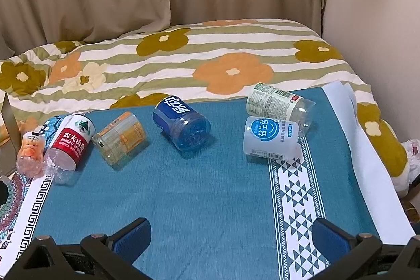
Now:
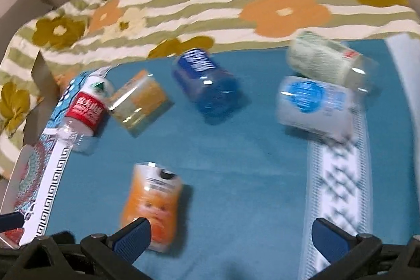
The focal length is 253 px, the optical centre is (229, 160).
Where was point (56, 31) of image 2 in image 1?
[19, 77]
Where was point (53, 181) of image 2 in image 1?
[33, 211]
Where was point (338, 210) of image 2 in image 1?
[298, 212]
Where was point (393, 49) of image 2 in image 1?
[328, 94]
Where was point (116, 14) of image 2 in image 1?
[76, 67]
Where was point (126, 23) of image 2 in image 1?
[86, 77]
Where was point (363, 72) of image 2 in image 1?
[305, 110]
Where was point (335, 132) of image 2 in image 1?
[288, 156]
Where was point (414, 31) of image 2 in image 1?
[347, 79]
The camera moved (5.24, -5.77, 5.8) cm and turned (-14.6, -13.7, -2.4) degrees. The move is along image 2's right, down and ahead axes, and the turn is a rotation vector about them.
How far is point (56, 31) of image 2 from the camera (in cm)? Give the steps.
Match in image 1: (19, 77)
Lens distortion: too large to triangulate
Depth ≈ 95.1 cm
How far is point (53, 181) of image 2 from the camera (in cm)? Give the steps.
Match in image 1: (33, 211)
Lens distortion: too large to triangulate
Depth ≈ 36.2 cm
